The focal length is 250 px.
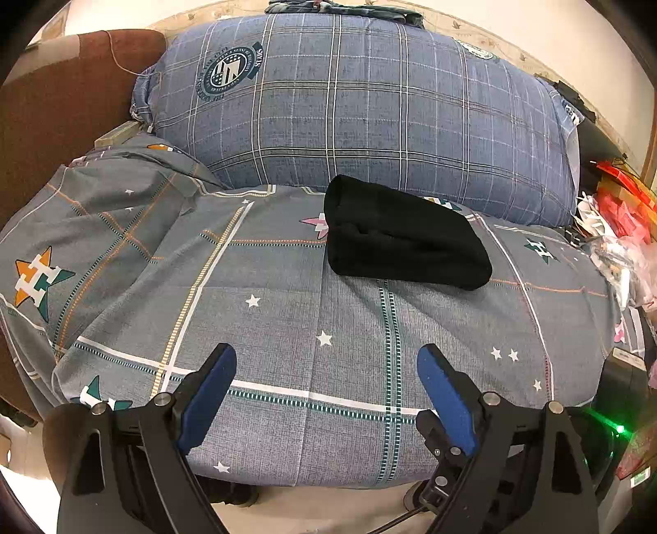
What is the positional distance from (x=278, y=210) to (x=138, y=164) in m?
0.303

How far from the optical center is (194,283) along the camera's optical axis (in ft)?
0.966

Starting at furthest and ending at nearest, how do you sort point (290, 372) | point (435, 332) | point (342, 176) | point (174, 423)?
point (342, 176) > point (435, 332) > point (290, 372) > point (174, 423)

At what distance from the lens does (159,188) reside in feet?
1.196

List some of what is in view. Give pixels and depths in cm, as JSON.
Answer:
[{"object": "large blue plaid pillow", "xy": [369, 106], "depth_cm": 44.3}, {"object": "grey star-patterned bedding", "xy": [287, 329], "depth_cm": 25.9}]

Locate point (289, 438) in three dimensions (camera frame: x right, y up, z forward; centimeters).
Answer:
(-3.3, -14.5, 19.0)

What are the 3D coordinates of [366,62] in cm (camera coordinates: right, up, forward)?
(8.6, 46.1, 39.8)

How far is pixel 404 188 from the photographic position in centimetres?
53.2

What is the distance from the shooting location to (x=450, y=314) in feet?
0.904

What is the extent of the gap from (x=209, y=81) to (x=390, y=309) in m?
0.602

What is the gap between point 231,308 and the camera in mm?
272

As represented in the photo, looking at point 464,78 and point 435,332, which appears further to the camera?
point 464,78

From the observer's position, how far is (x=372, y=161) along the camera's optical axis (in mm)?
498

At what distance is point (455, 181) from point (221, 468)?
0.661 m

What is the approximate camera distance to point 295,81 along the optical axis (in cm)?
41.8

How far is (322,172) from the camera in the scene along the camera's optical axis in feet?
1.687

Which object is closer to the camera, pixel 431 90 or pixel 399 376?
pixel 399 376

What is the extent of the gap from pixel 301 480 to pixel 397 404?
0.383 feet
